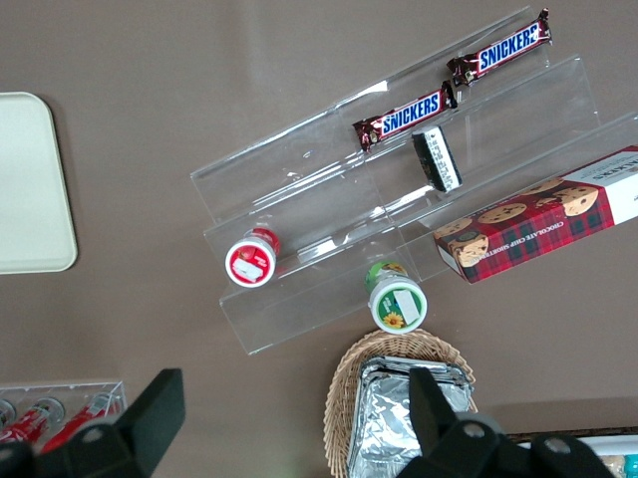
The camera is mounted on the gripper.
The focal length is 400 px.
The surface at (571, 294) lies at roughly 24.0 inches from the camera.
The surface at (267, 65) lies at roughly 21.2 inches from the camera.
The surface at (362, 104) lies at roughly 21.4 inches from the camera.
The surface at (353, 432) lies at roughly 22.6 inches from the camera.
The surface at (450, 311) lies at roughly 24.3 inches from the camera.
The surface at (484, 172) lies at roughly 22.2 inches from the camera.
